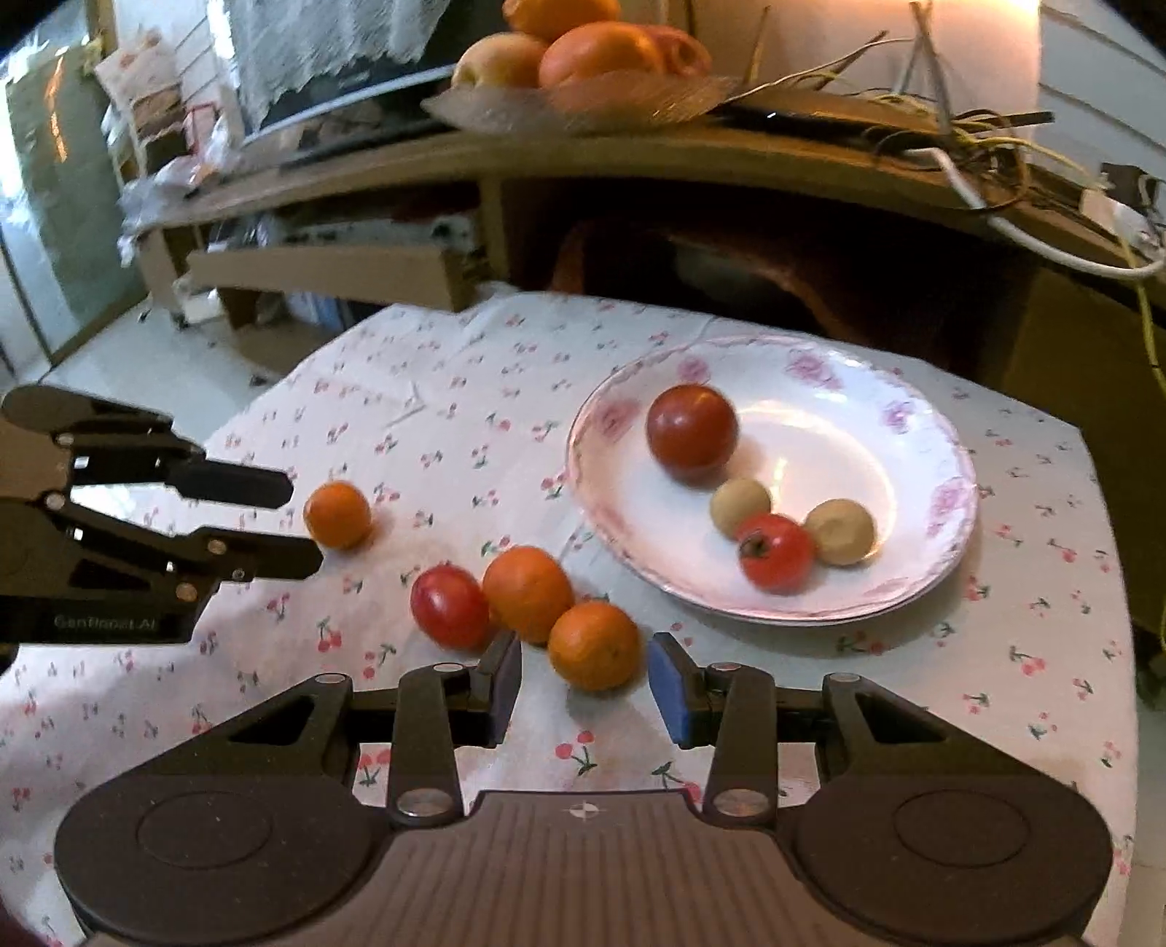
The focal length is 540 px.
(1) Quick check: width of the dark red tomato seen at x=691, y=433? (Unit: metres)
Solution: 0.04
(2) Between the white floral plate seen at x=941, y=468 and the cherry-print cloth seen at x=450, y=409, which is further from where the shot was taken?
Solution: cherry-print cloth
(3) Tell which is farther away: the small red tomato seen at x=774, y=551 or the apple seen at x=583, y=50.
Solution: apple
